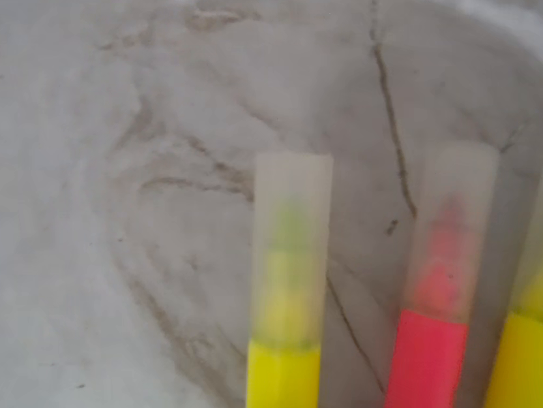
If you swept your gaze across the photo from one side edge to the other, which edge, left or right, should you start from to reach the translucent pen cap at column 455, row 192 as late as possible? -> Left.
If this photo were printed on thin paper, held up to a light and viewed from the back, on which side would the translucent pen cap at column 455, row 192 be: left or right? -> Left.
